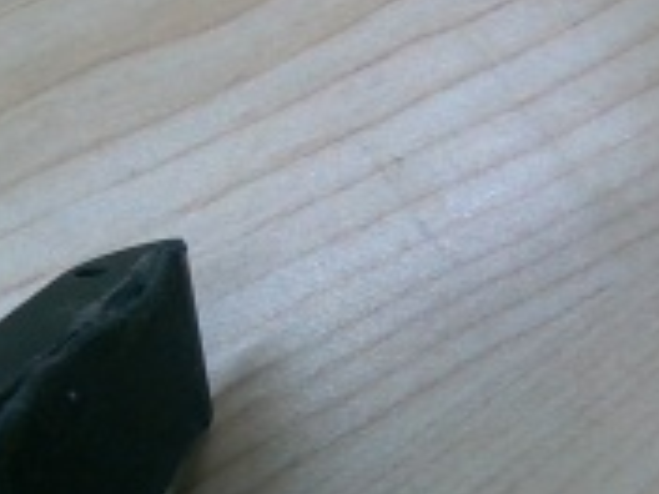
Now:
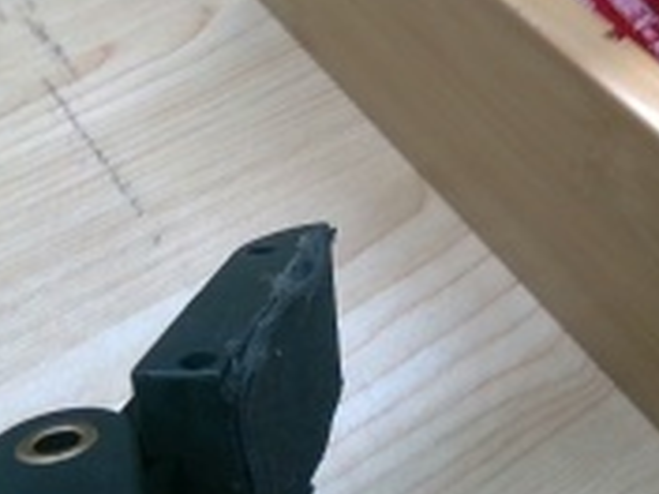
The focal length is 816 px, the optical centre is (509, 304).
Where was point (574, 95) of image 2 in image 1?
out of view
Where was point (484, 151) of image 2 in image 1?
out of view
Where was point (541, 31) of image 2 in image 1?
out of view
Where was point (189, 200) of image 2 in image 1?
out of view
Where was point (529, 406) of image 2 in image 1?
out of view
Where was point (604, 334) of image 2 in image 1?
out of view
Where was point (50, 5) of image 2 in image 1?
out of view
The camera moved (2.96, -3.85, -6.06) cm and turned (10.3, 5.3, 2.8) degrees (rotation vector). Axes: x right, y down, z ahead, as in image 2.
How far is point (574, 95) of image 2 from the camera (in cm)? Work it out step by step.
In image 1: out of view, so can't triangulate
Depth by eye ≈ 14.7 cm
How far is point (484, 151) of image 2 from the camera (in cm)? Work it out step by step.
In image 1: out of view, so can't triangulate
Depth by eye ≈ 18.5 cm
